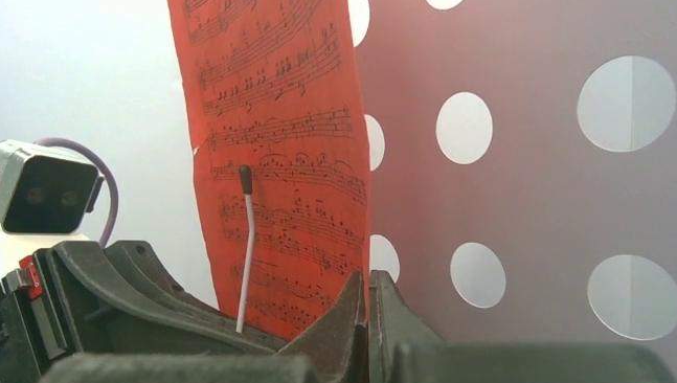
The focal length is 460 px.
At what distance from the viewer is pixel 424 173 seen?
14.0 cm

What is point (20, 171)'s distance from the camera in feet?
0.765

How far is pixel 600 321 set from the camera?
10.1cm

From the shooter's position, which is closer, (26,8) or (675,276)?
(675,276)

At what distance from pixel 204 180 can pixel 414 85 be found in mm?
120

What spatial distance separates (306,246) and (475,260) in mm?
68

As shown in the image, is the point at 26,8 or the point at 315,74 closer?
the point at 315,74

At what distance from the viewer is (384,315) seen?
9.6cm

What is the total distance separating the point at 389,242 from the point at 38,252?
0.541 ft

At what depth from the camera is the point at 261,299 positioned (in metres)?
0.211

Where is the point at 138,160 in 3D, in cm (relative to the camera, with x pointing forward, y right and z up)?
(69.5, -29.2, 4.4)

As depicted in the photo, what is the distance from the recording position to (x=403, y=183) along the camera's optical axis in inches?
5.83

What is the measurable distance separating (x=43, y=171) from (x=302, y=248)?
0.155 metres

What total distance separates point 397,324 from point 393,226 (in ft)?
0.216

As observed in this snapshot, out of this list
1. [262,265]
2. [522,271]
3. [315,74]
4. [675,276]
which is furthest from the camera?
[262,265]

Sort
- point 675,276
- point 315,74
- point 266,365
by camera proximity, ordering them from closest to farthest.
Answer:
1. point 266,365
2. point 675,276
3. point 315,74

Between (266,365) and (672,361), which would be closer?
(266,365)

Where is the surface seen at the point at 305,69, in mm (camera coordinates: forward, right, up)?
(143, -10, 37)

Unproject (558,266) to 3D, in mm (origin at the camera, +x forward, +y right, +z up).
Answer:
(108, 55, -19)

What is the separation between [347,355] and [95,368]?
0.049 metres

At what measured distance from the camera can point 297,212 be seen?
171 millimetres

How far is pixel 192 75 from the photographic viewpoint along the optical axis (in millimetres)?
198

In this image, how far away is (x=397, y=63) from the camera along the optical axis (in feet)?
0.468
